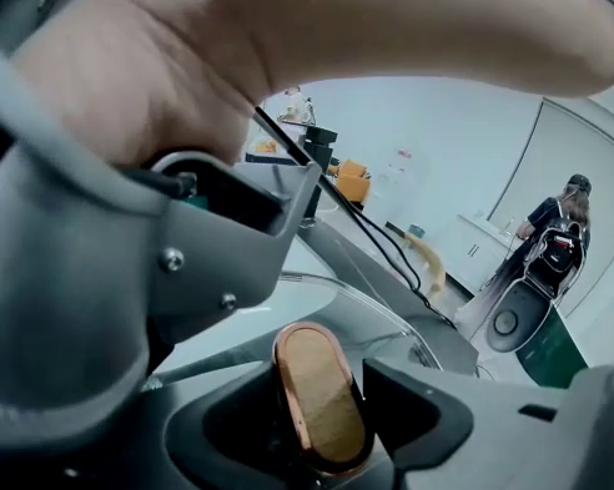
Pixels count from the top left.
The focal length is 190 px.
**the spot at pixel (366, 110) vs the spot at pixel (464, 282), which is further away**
Of the spot at pixel (366, 110) and the spot at pixel (464, 282), the more distant from the viewpoint is the spot at pixel (366, 110).

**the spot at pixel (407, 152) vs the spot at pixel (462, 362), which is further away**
When the spot at pixel (407, 152) and the spot at pixel (462, 362) are compared by camera distance, the farther is the spot at pixel (407, 152).

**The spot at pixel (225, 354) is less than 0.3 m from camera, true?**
yes

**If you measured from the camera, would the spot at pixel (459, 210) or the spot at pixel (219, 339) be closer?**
In the comparison between the spot at pixel (459, 210) and the spot at pixel (219, 339), the closer to the camera is the spot at pixel (219, 339).

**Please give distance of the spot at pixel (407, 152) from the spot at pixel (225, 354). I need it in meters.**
In the real scene, the spot at pixel (407, 152) and the spot at pixel (225, 354) are separated by 2.86 m, point to point.

